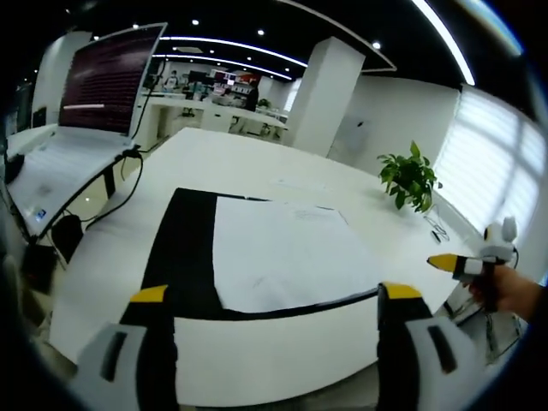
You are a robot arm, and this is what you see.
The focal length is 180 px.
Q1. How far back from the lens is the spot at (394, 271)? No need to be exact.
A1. 38 centimeters

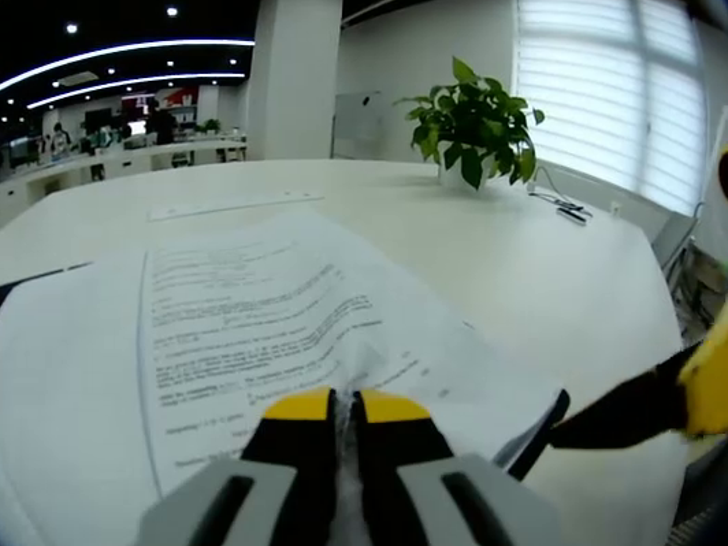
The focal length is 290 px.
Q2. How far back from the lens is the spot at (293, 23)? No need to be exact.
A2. 191 centimeters

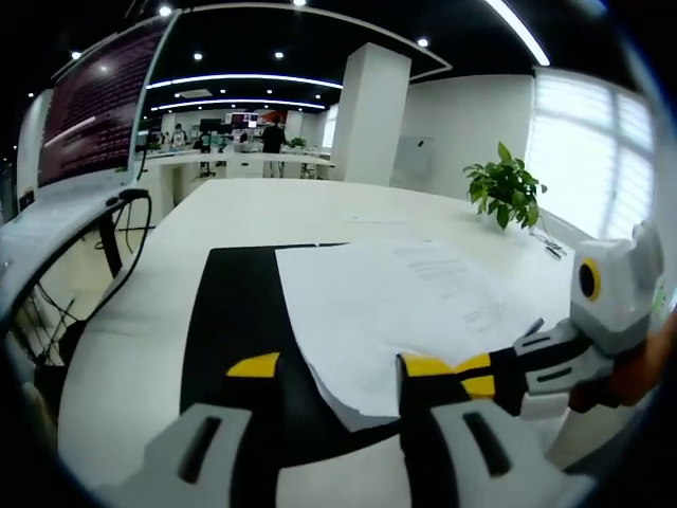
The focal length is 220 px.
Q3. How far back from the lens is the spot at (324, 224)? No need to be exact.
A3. 49 centimeters

